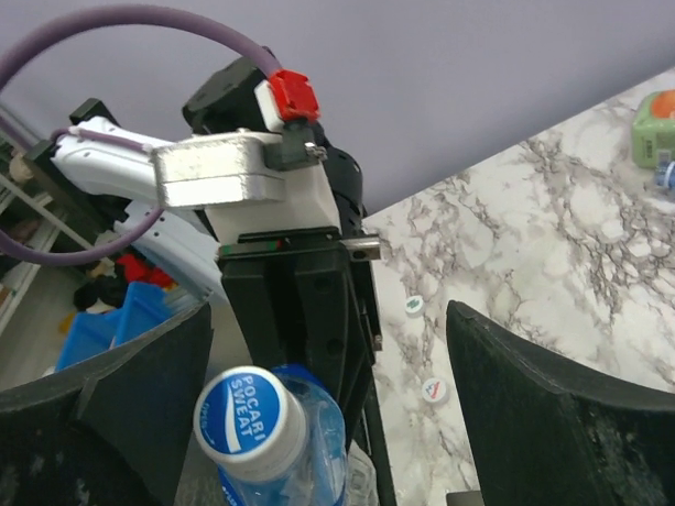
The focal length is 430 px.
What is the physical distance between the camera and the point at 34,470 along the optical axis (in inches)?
2.57

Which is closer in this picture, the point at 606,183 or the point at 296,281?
the point at 296,281

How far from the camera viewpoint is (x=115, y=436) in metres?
0.087

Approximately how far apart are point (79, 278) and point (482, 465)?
3.151 meters

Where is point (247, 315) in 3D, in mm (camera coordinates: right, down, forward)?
(-41, 29, 199)

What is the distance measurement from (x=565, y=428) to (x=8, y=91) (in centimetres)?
79.1

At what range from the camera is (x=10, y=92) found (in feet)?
2.032

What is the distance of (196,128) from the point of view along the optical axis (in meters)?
0.232

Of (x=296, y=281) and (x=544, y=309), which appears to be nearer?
(x=296, y=281)

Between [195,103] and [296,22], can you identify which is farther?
[296,22]

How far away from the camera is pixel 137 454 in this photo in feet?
0.313

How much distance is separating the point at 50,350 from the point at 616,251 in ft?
9.047

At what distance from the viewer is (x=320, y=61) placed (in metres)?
0.644

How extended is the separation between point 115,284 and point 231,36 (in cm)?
246.1

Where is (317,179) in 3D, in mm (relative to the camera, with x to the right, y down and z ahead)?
(-9, -32, 189)

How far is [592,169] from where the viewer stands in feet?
2.004

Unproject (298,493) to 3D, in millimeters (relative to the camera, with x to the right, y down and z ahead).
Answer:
(-13, 82, 147)

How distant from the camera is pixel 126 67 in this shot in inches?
24.22

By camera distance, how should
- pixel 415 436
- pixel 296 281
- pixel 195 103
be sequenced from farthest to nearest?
pixel 415 436
pixel 195 103
pixel 296 281

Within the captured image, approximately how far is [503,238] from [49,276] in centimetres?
278.3

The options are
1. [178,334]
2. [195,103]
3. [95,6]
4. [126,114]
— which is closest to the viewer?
[178,334]

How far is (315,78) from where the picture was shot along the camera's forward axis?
66.0 cm
